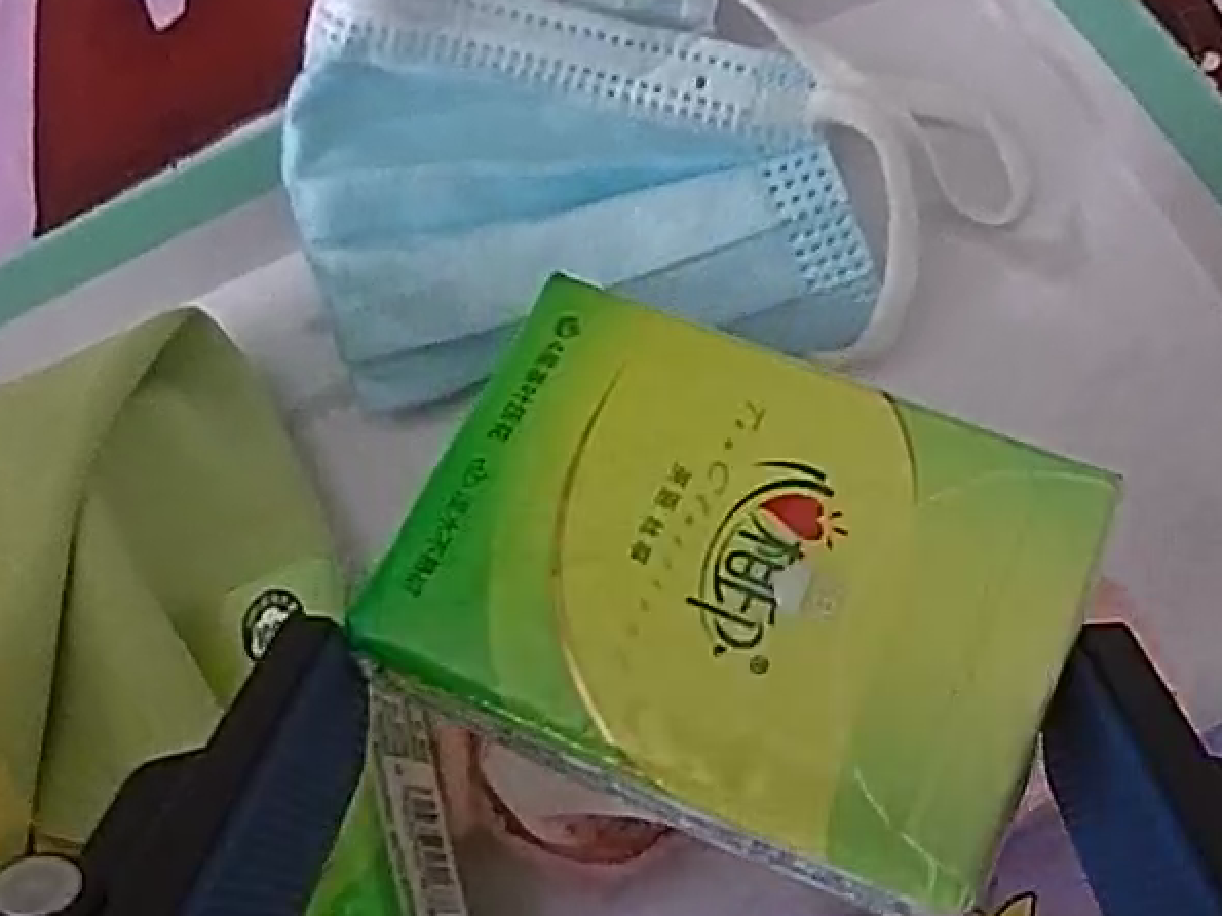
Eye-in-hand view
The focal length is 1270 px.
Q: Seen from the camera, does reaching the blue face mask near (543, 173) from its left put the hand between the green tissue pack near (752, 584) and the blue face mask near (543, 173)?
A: No
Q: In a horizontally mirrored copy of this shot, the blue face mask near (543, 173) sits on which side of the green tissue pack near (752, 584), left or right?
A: Right
